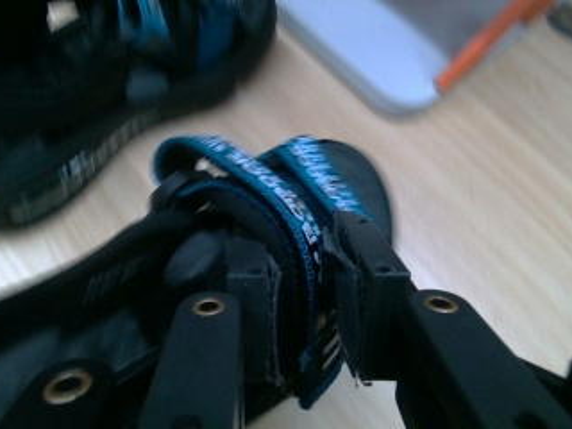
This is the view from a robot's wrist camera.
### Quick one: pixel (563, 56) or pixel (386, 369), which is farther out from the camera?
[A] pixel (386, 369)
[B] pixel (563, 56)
[B]

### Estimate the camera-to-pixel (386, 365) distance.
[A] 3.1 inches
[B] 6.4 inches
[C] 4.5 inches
[A]

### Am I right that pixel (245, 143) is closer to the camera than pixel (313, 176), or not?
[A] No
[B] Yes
[A]

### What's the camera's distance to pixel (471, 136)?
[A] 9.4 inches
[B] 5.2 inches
[A]

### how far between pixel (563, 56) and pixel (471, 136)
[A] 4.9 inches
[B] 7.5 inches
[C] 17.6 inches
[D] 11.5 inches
[A]

